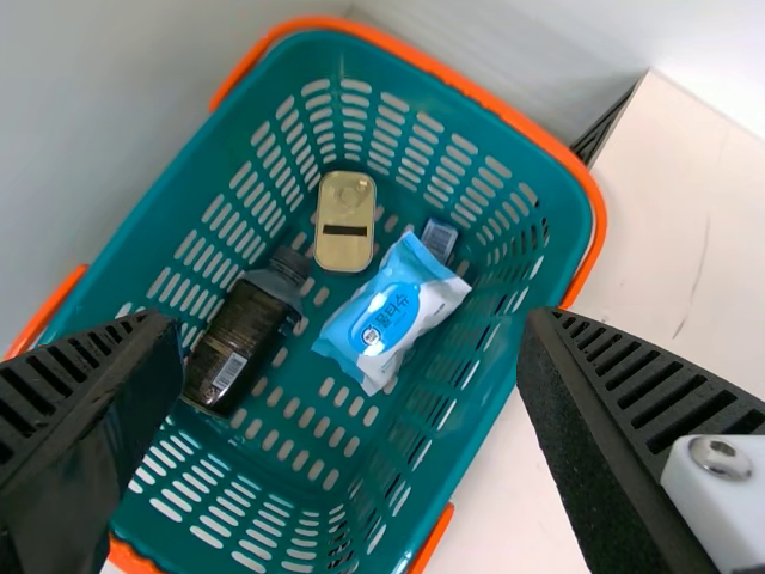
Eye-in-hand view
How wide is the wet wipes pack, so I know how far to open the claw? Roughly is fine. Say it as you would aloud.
Seven centimetres.
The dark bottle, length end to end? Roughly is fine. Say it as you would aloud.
Sixteen centimetres.
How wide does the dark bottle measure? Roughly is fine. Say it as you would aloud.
Six centimetres.
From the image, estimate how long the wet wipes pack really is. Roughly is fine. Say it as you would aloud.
Fourteen centimetres.
